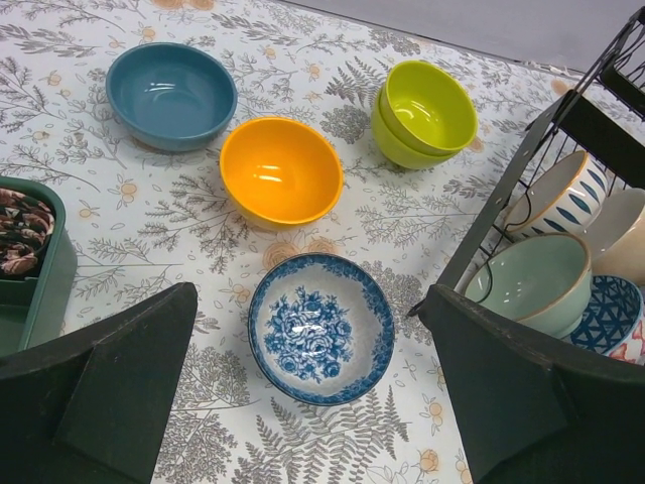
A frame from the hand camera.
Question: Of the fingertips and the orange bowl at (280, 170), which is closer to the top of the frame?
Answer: the orange bowl at (280, 170)

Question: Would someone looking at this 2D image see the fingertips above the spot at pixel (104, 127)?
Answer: no

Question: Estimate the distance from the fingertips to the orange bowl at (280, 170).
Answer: 25.8 cm

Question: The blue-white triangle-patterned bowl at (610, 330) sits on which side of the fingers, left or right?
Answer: right

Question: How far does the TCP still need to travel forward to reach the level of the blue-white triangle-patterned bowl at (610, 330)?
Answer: 8.5 cm

